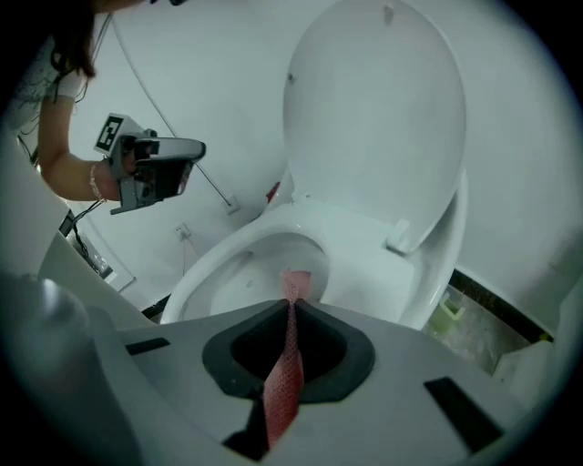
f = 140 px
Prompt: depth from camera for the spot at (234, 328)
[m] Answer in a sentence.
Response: It's roughly 0.061 meters from the lens.

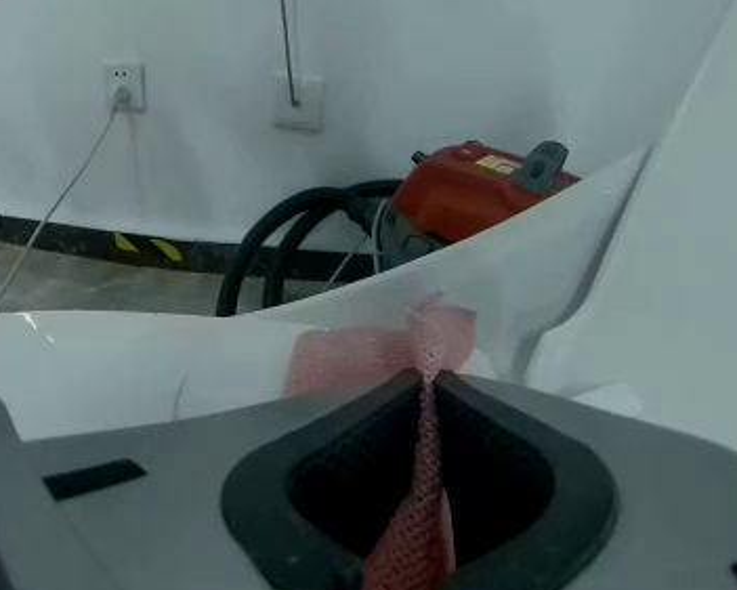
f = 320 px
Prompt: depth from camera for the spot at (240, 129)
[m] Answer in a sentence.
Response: It's roughly 0.534 meters from the lens.

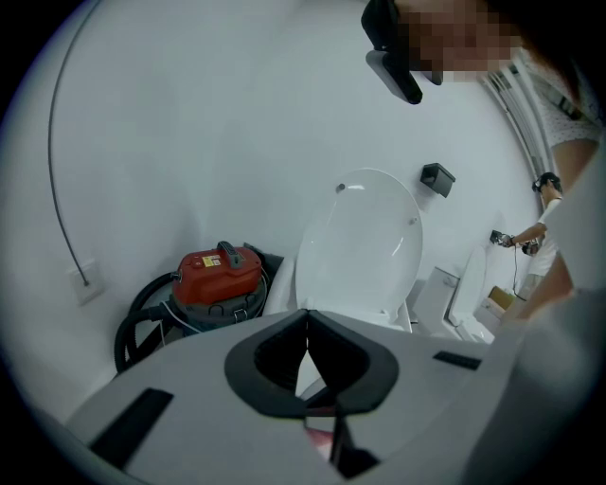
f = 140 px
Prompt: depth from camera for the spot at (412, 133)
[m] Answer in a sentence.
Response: It's roughly 0.552 meters from the lens.

